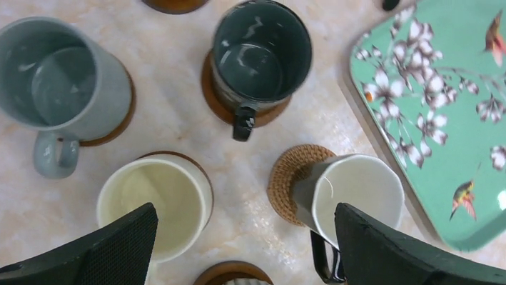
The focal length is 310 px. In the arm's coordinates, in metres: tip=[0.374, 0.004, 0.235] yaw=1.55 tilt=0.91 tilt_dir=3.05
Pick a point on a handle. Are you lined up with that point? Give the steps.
Handle: pixel (54, 168)
Going straight down, the gripper lands at: (227, 194)
Offset right in the picture: about -0.156 m
Offset up in the picture: about 0.026 m
Picture right, in the arm's axes = (cos(yaw), sin(yaw)) = (cos(1.55), sin(1.55)) = (0.021, 1.000)
Picture up, in the arm's axes = (-sin(yaw), cos(yaw)) = (-1.000, 0.021)
Move = offset right * picture right + offset up * picture up = -0.156 * (0.021, 1.000) + 0.026 * (-1.000, 0.021) = (-0.029, -0.155) m
Goal = tip + move = (0.374, 0.004) + (-0.029, -0.155) = (0.345, -0.151) m
Distance to move = sqrt((-0.029)^2 + (-0.155)^2) = 0.158 m
Lined up (within 0.02 m)? 0.158 >= 0.02, so no
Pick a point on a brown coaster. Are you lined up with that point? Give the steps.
Brown coaster: pixel (304, 155)
Going straight down, the gripper lands at: (227, 194)
Offset right in the picture: about 0.092 m
Offset up in the picture: about 0.048 m
Picture right, in the arm's axes = (cos(yaw), sin(yaw)) = (cos(1.55), sin(1.55)) = (0.021, 1.000)
Picture up, in the arm's axes = (-sin(yaw), cos(yaw)) = (-1.000, 0.021)
Move = offset right * picture right + offset up * picture up = 0.092 * (0.021, 1.000) + 0.048 * (-1.000, 0.021) = (-0.046, 0.093) m
Goal = tip + move = (0.374, 0.004) + (-0.046, 0.093) = (0.328, 0.097) m
Distance to move = sqrt((-0.046)^2 + 0.093^2) = 0.104 m
Lined up (within 0.02 m)? 0.104 >= 0.02, so no
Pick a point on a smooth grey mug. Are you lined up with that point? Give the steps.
Smooth grey mug: pixel (58, 83)
Going straight down, the gripper lands at: (227, 194)
Offset right in the picture: about -0.184 m
Offset up in the picture: about 0.119 m
Picture right, in the arm's axes = (cos(yaw), sin(yaw)) = (cos(1.55), sin(1.55)) = (0.021, 1.000)
Picture up, in the arm's axes = (-sin(yaw), cos(yaw)) = (-1.000, 0.021)
Move = offset right * picture right + offset up * picture up = -0.184 * (0.021, 1.000) + 0.119 * (-1.000, 0.021) = (-0.123, -0.182) m
Goal = tip + move = (0.374, 0.004) + (-0.123, -0.182) = (0.251, -0.178) m
Distance to move = sqrt((-0.123)^2 + (-0.182)^2) = 0.220 m
Lined up (within 0.02 m)? 0.220 >= 0.02, so no
